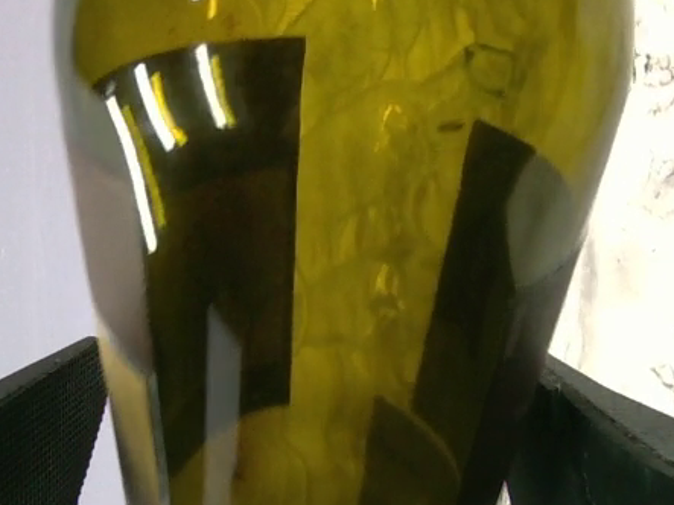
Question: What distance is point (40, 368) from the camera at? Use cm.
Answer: approximately 11.8 cm

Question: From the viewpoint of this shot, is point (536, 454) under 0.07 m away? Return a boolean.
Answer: false

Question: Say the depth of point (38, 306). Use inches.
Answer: approximately 25.7 in

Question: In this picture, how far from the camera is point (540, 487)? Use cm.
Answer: approximately 11.6 cm

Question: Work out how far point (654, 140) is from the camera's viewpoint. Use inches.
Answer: approximately 10.3 in

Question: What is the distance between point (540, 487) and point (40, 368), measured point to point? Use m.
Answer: approximately 0.092 m

